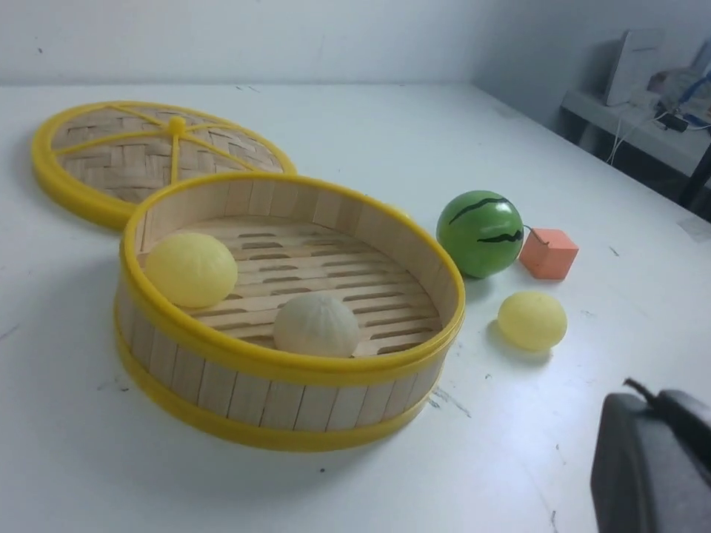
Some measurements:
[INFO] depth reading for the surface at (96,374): 38.7 cm
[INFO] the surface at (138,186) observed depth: 52.7 cm
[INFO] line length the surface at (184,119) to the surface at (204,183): 19.5 cm
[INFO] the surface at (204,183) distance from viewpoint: 47.9 cm
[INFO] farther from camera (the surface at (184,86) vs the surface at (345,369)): the surface at (184,86)
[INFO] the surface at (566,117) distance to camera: 138.2 cm
